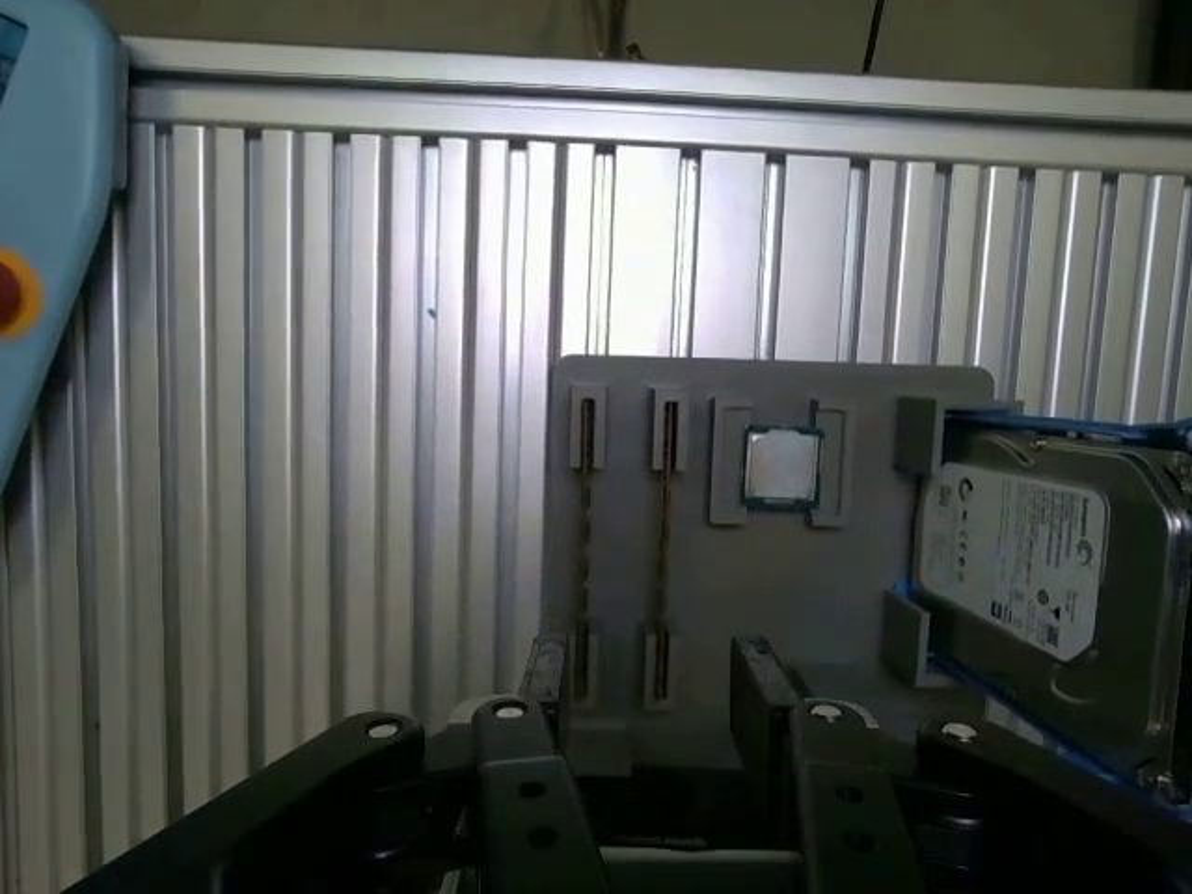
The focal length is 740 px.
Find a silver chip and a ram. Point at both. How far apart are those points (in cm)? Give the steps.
Silver chip: at (783, 468), depth ~ 33.0 cm
Ram: at (665, 541), depth ~ 34.0 cm
Difference across the image ~ 6.2 cm
Depth difference = 34.0 - 33.0 = 1.0 cm
Straight-line distance = sqrt(difference across the image**2 + depth difference**2) = sqrt(6.2**2 + 1.0**2) = 6.3 cm
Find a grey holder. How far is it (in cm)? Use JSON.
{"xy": [848, 596], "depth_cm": 34.8}
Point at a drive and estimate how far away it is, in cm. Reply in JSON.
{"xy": [1043, 561], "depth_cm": 25.2}
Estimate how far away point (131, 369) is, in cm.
33.8
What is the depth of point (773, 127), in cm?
33.4
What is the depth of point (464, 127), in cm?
32.9
